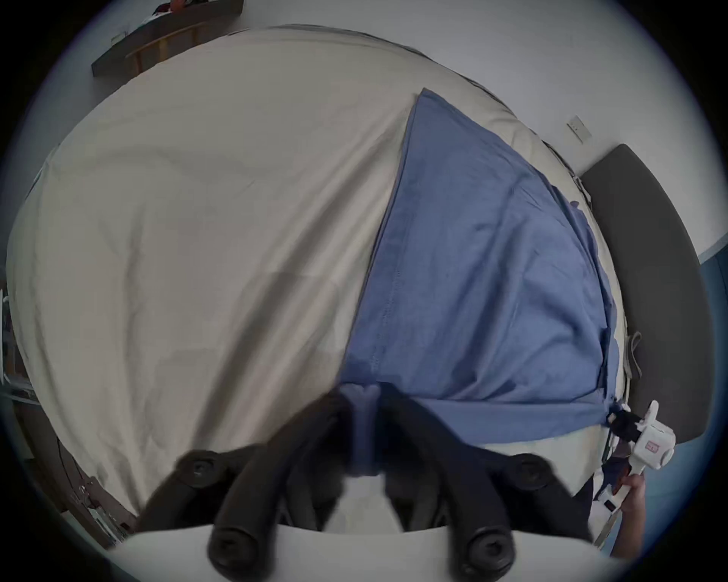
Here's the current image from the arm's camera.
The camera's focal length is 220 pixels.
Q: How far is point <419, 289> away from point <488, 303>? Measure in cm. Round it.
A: 7 cm
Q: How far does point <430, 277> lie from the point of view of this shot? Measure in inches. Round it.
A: 6 in
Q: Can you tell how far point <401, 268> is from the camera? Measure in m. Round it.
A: 0.16 m
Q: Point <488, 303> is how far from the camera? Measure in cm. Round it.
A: 17 cm
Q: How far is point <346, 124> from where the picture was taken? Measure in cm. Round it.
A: 18 cm
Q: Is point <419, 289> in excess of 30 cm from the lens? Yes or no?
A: no
